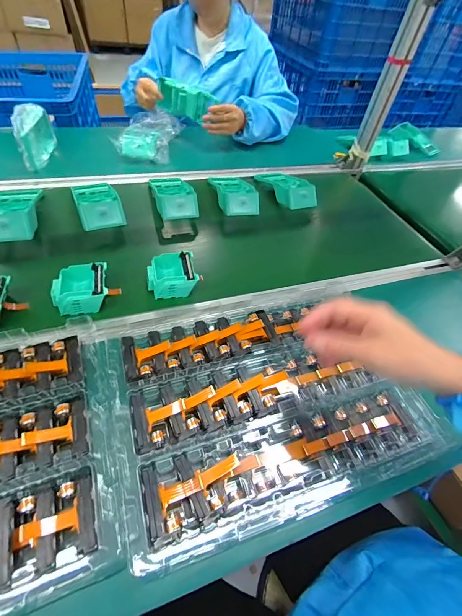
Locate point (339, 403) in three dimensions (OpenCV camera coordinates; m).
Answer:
(0.142, 0.126, 0.404)

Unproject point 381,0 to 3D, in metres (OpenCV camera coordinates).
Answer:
(0.798, -1.625, 1.623)

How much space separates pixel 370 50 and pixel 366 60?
0.045m

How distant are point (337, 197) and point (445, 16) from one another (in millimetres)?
1835

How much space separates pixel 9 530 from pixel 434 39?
2847 mm

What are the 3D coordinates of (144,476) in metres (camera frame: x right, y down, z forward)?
(-0.087, 0.170, 0.309)

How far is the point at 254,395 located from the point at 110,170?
0.767 meters

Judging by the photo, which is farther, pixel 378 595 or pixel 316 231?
pixel 316 231

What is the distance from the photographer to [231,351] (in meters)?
0.415

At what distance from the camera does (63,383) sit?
0.360 metres

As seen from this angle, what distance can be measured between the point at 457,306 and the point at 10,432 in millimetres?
854

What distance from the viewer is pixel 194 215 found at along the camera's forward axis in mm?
654

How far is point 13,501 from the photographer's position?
0.947 feet

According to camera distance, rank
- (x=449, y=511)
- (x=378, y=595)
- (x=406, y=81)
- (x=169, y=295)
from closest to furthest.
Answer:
1. (x=378, y=595)
2. (x=169, y=295)
3. (x=449, y=511)
4. (x=406, y=81)

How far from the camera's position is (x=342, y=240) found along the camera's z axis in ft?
3.605

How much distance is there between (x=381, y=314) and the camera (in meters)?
0.284

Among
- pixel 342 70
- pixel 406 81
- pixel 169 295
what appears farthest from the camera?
pixel 406 81

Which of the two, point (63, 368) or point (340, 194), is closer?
point (63, 368)

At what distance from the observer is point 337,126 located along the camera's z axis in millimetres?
2113

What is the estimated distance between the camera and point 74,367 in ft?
1.225

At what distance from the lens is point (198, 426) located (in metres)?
0.347

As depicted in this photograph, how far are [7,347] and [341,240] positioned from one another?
1.030 m

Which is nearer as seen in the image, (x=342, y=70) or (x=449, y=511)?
(x=449, y=511)
